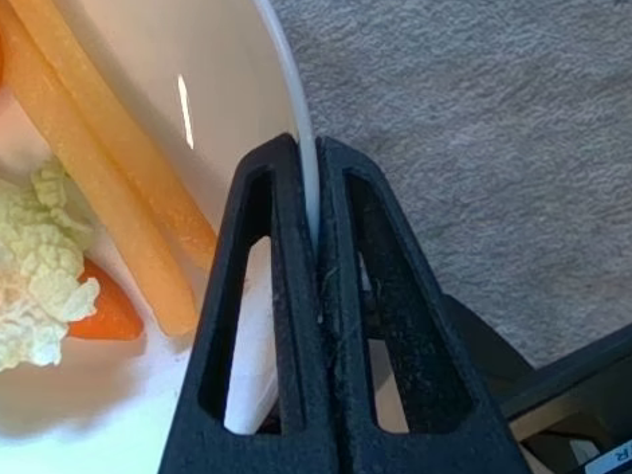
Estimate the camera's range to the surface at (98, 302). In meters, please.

Maybe 0.158m.

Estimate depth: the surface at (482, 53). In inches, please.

I'd say 29.2in.

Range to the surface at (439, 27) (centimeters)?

The depth is 73.8cm.

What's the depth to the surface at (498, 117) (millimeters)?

About 765mm from the camera.

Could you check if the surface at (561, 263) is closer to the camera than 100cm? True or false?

True.

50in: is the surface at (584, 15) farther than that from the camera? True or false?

False.

